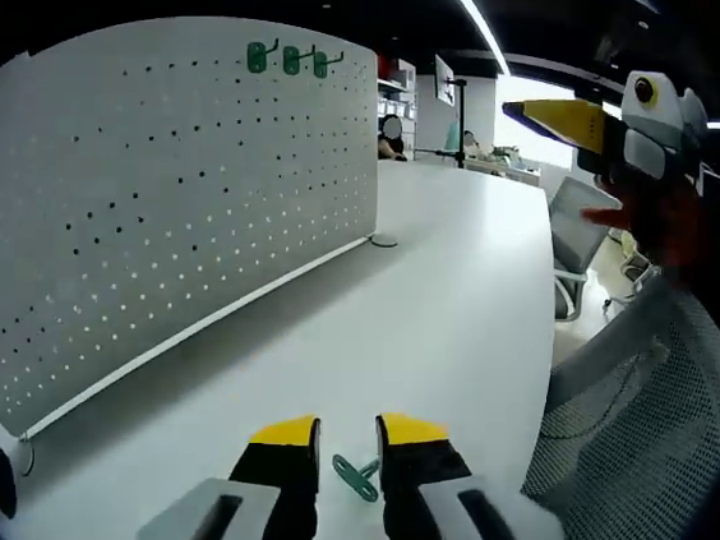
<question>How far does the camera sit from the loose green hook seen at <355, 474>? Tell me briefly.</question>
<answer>Somewhere near 13.8cm.</answer>
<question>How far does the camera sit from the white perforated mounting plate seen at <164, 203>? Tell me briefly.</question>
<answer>Somewhere near 21.1cm.</answer>
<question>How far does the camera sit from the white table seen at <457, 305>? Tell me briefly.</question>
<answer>Somewhere near 34.3cm.</answer>
